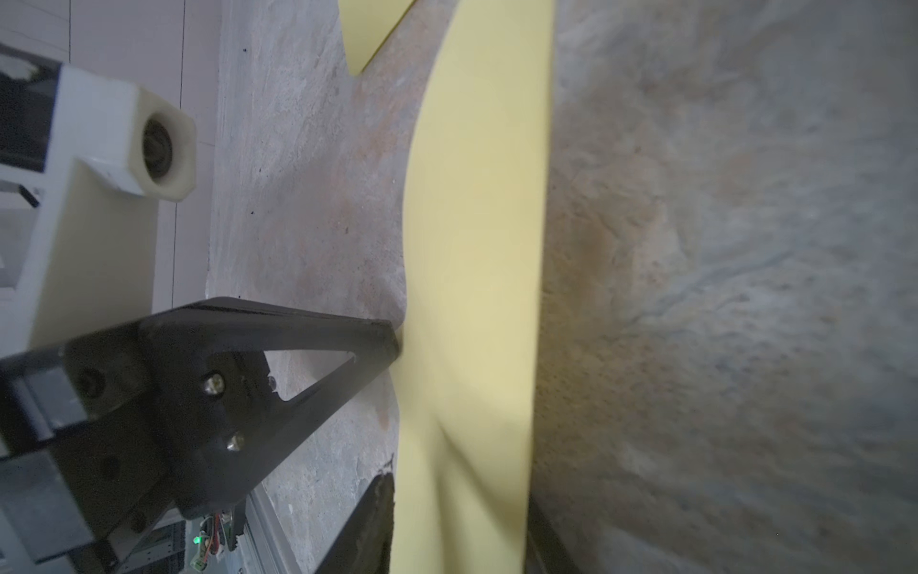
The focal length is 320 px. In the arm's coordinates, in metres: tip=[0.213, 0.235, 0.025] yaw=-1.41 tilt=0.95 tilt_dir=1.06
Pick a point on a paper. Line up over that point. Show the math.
Paper: at (371, 18)
Spot straight below the gripper: (475, 475)
Error right in the image ≈ -0.058 m
Error up in the image ≈ 0.181 m
Image right, in the arm's axes = (cos(yaw), sin(yaw)) = (cos(-1.41), sin(-1.41)) = (0.160, -0.987)
Image up, in the arm's axes = (-sin(yaw), cos(yaw)) = (0.987, 0.160)
Move = error right × image right + error up × image up = -0.058 × (0.160, -0.987) + 0.181 × (0.987, 0.160) = (0.169, 0.086) m
Target = tip + move = (0.213, 0.235) + (0.169, 0.086) = (0.382, 0.321) m
Distance to move = √(0.169² + 0.086²) = 0.190 m
Lined up already (within 0.02 m)? 0.190 ≥ 0.02, so no
